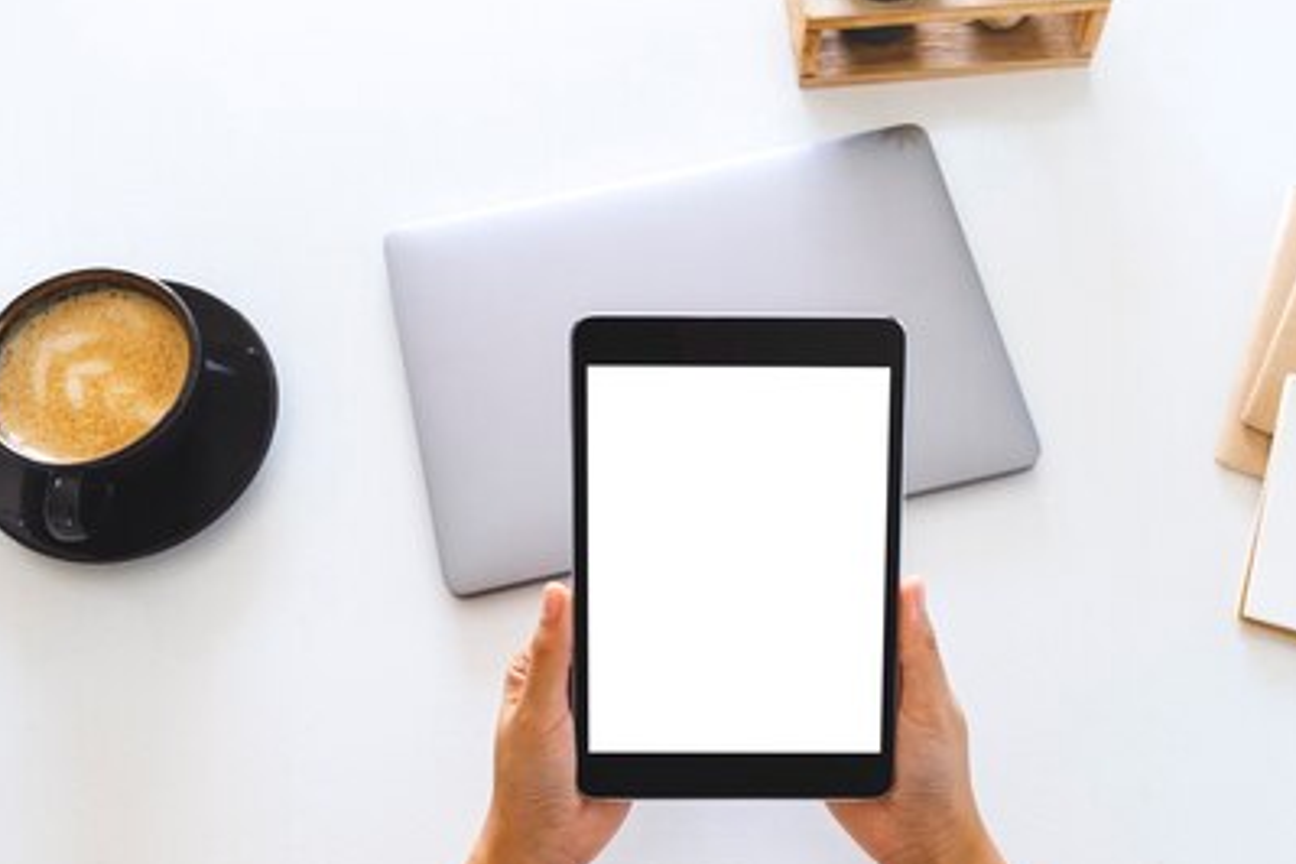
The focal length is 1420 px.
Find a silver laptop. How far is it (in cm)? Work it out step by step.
Position in the image: (680, 264)
Edge pixels: (407, 381), (966, 258)
Span in the image = √((966 − 407)² + (381 − 258)²) = 572 px
Physical span ≈ 29.0 cm
Distance = focal length × physical span / span in the image = 1420 × 29.0 / 572 = 72.0 cm
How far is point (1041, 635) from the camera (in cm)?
70.6
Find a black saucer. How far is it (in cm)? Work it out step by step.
Position in the image: (160, 475)
Edge pixels: (8, 534), (277, 384)
Span in the image = √((277 − 8)² + (534 − 384)²) = 308 px
Physical span ≈ 15.0 cm
Distance = focal length × physical span / span in the image = 1420 × 15.0 / 308 = 69.2 cm
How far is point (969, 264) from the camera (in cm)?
73.4
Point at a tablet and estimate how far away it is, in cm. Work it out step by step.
Position in the image: (735, 557)
Edge pixels: (732, 797), (738, 319)
Span in the image = √((738 − 732)² + (797 − 319)²) = 478 px
Physical span ≈ 20.9 cm
Distance = focal length × physical span / span in the image = 1420 × 20.9 / 478 = 62.1 cm
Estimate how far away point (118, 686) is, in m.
0.69
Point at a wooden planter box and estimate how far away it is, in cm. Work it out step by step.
Position in the image: (943, 14)
Edge pixels: (790, 21), (1109, 8)
Span in the image = √((1109 − 790)² + (21 − 8)²) = 319 px
Physical span ≈ 17.2 cm
Distance = focal length × physical span / span in the image = 1420 × 17.2 / 319 = 76.6 cm
